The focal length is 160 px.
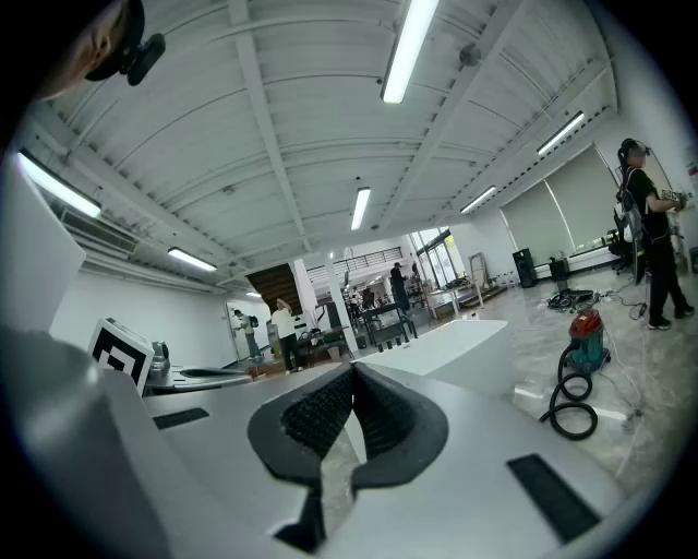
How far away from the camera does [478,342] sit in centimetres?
102.2

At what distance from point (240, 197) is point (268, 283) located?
2.910m

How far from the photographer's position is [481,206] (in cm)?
433.6

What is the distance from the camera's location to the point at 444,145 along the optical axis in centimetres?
191.0

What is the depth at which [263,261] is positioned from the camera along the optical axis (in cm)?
401.6

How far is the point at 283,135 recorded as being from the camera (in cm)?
131.7

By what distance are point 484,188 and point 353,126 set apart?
3.701 metres

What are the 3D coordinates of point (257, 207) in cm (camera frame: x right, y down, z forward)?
(-147.9, -112.0, 225.4)

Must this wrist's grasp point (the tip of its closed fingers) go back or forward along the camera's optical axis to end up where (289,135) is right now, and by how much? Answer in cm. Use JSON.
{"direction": "forward", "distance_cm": 123.8}

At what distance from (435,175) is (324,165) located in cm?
212.2

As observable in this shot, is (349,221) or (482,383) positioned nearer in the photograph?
(482,383)

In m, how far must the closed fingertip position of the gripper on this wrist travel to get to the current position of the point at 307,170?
2.432

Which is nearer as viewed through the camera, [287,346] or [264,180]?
[264,180]

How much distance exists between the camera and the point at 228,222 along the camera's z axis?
7.426 feet

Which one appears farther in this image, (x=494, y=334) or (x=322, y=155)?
(x=322, y=155)

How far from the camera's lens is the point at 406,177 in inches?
99.29

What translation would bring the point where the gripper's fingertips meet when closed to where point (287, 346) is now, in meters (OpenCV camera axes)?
(-1.431, 1.434, 3.250)

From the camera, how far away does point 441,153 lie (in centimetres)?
207.0

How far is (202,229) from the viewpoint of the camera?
213.0cm

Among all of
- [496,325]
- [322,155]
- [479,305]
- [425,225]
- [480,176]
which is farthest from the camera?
[425,225]

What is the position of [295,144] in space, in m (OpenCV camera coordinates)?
(-0.638, -1.499, 1.474)

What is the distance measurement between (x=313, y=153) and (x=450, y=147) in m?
2.119

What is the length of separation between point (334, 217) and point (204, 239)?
254.8cm

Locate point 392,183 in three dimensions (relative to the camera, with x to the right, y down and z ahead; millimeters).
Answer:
(724, -1743, 2714)

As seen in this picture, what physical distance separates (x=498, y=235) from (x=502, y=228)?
0.794 feet

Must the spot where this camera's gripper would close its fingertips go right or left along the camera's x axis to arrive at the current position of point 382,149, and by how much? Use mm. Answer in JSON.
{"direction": "right", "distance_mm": 413}

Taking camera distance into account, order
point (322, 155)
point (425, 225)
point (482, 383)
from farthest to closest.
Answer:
point (425, 225)
point (322, 155)
point (482, 383)
